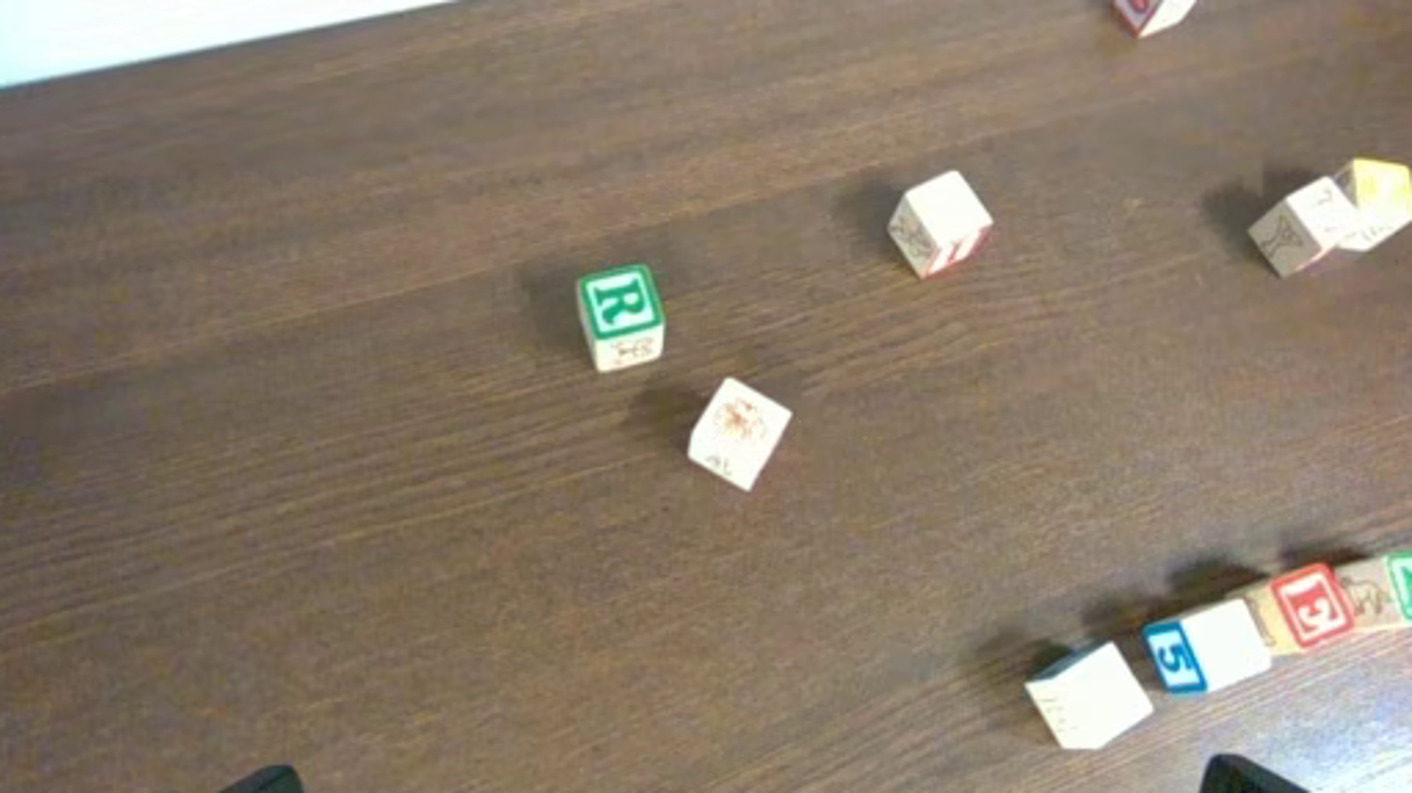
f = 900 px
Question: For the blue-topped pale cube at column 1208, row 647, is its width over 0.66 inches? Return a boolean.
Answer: True

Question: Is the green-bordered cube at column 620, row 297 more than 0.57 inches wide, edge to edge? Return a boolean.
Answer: True

